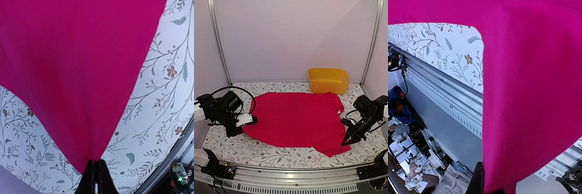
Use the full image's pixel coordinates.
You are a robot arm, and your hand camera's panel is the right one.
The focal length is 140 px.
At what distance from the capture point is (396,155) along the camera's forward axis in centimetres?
307.1

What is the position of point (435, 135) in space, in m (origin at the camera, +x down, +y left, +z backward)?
(0.204, 0.259, -0.678)

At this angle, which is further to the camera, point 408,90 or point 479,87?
point 408,90

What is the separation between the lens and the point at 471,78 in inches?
9.69

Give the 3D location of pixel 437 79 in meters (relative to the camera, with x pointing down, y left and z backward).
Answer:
(-0.045, 0.124, -0.344)

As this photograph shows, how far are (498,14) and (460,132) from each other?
0.35 metres

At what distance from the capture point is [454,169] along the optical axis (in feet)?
2.69

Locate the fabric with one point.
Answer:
[543,93]

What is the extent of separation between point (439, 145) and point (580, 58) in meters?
0.85

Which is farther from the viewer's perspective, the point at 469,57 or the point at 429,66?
the point at 429,66

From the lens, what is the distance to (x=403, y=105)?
75.4 centimetres

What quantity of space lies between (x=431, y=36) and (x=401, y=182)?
446.6 centimetres

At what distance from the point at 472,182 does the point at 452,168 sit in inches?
35.79

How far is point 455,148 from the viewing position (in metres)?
0.55

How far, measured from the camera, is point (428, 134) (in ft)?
2.77

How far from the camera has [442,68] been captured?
11.69 inches

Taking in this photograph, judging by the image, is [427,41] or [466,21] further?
[427,41]

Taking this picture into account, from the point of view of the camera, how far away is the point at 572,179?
0.18 metres
